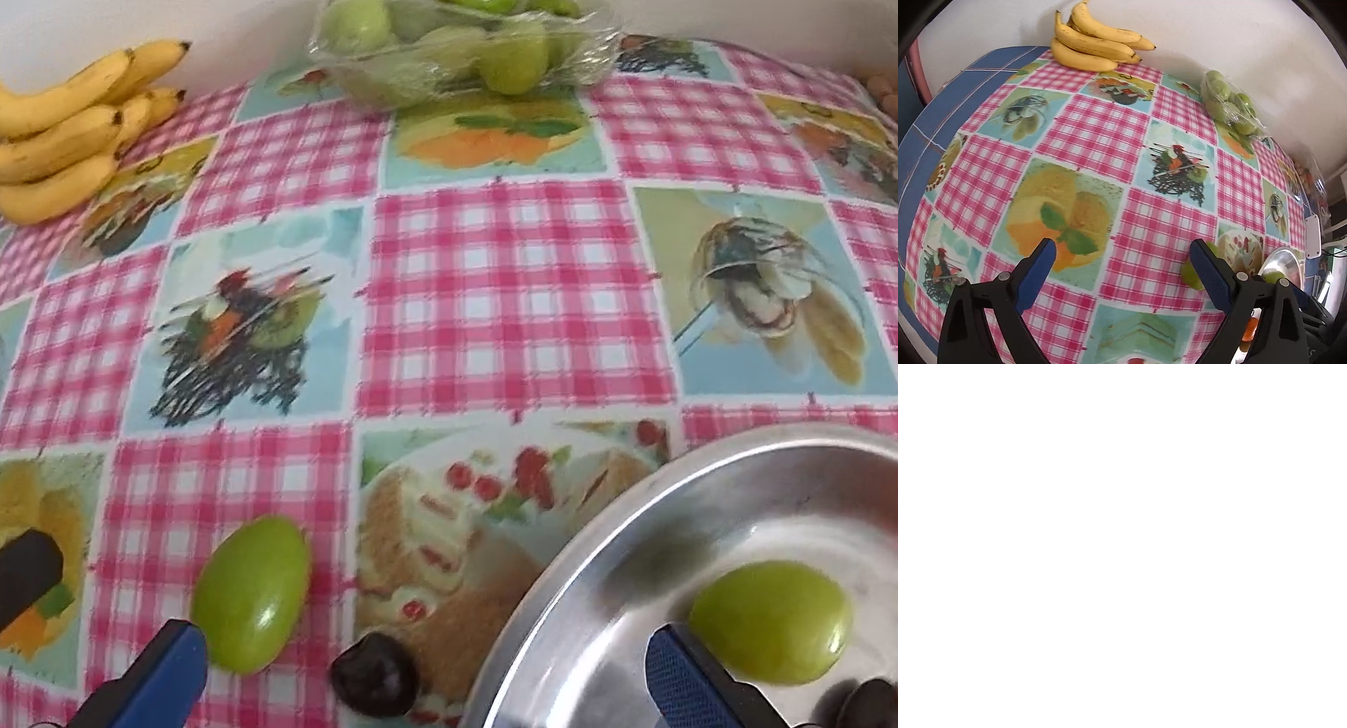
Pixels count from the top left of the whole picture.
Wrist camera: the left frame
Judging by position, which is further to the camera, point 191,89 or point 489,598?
point 191,89

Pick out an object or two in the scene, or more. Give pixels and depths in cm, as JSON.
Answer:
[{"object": "dark plum", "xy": [375, 674], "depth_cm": 13.5}, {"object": "loose green mango", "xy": [252, 606], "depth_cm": 14.2}]

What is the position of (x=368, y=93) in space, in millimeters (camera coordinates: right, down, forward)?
(-45, -165, 287)

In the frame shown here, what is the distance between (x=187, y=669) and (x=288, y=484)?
0.358ft

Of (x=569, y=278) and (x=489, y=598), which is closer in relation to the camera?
(x=489, y=598)

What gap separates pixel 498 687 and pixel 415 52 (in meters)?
0.30

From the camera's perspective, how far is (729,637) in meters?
0.12

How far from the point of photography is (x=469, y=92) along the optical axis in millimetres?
300

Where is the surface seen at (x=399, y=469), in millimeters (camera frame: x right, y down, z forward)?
(-18, 38, 189)

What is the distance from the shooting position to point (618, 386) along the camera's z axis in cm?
19.4

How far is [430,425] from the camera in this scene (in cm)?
19.7

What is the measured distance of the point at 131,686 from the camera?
68 millimetres

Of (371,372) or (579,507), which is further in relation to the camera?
(371,372)

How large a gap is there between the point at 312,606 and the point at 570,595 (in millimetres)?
93

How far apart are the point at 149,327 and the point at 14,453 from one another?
11.5 centimetres

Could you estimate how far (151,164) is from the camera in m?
0.35

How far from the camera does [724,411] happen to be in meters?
0.18

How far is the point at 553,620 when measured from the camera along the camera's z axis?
0.426 feet
